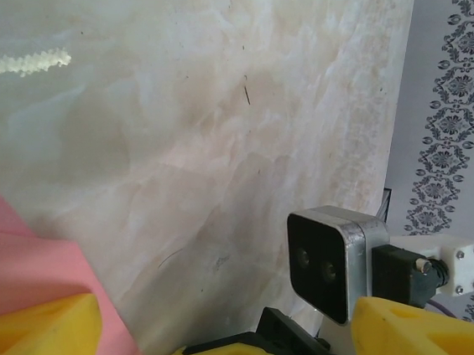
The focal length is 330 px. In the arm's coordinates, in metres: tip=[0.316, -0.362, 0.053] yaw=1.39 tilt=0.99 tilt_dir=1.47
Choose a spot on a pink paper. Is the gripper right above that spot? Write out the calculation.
Pink paper: at (17, 271)
Spot straight below the gripper: (135, 268)
Gap right in the picture ≈ -0.035 m
Gap up in the picture ≈ 0.019 m
Picture right, in the arm's axes = (cos(yaw), sin(yaw)) = (cos(1.39), sin(1.39)) = (0.180, 0.984)
Picture up, in the arm's axes = (-sin(yaw), cos(yaw)) = (-0.984, 0.180)
Move = gap right * picture right + gap up * picture up = -0.035 * (0.180, 0.984) + 0.019 * (-0.984, 0.180) = (-0.025, -0.031) m
Target = tip + move = (0.316, -0.362) + (-0.025, -0.031) = (0.291, -0.393) m
Distance to move = sqrt((-0.025)^2 + (-0.031)^2) = 0.040 m
Lined up (within 0.02 m)? 0.040 >= 0.02, so no
